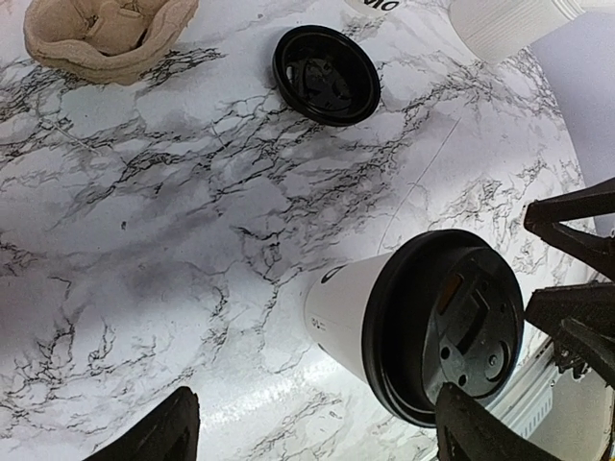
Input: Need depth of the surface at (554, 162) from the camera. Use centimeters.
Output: 38.9 centimeters or so.
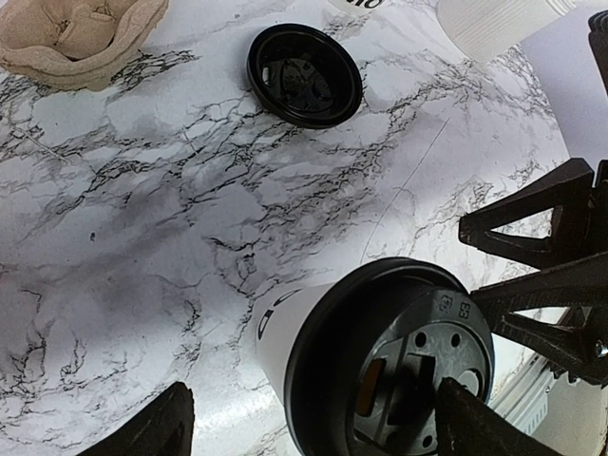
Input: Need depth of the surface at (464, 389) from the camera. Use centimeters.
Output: 8.0 centimeters or so.
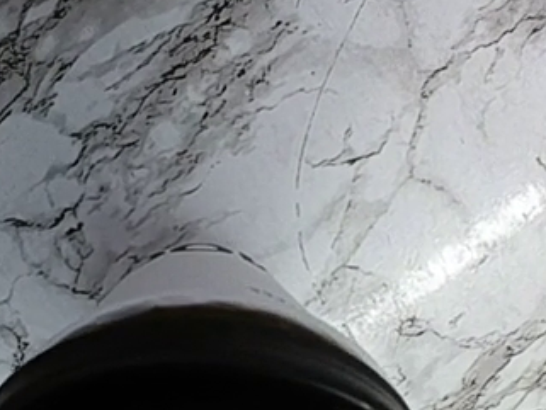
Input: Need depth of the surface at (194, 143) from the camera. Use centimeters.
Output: 19.6 centimeters or so.
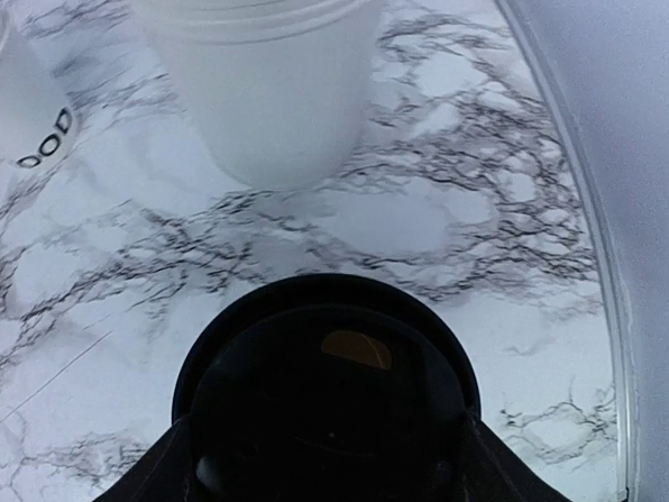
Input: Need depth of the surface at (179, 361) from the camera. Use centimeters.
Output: 21.3 centimeters or so.
